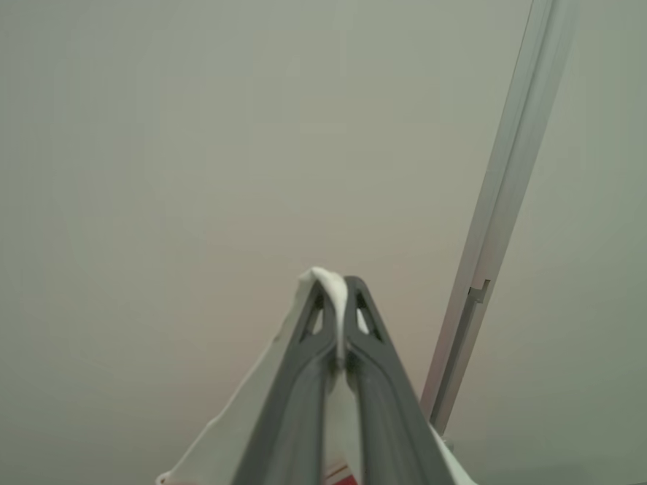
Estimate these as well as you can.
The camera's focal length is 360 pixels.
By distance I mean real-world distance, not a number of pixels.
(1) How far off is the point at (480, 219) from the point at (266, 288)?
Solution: I get 267 millimeters.
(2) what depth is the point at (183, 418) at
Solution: Looks like 411 millimeters.
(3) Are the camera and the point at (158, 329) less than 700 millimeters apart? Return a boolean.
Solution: true
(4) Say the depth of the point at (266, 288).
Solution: Somewhere near 396 millimeters.
